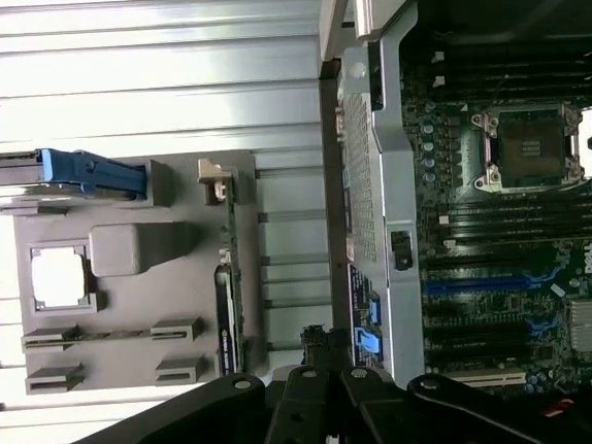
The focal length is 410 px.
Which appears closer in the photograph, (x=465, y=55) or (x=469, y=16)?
(x=469, y=16)

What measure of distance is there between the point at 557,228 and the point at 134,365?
39.8 centimetres

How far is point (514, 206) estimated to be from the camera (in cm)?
35.0

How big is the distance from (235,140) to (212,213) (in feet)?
0.228

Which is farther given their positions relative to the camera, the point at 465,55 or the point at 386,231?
the point at 465,55

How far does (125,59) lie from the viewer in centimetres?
37.1

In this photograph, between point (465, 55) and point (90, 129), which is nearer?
point (465, 55)

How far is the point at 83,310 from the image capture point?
0.356 meters

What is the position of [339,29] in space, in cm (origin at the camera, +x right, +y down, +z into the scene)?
(2.9, -12.6, 26.4)

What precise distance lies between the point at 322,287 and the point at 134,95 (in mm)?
246

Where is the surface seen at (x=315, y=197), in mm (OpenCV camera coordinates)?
(18, -23, 371)

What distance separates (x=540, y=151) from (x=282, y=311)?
0.270 m

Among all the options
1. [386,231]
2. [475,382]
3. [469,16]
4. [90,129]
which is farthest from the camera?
[90,129]

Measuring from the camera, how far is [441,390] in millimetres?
98

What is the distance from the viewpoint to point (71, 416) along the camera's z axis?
0.379m

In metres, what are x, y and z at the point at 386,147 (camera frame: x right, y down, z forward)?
(0.045, -0.037, 0.204)

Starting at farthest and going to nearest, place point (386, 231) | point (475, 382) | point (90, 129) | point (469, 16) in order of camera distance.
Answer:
point (90, 129)
point (475, 382)
point (469, 16)
point (386, 231)

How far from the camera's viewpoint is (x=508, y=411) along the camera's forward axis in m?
0.087

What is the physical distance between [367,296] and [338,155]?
127 millimetres

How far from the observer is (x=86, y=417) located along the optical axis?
0.379 meters

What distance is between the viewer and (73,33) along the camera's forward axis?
1.226 feet

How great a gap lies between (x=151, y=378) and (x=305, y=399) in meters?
0.324

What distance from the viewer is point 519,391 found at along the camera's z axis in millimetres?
351
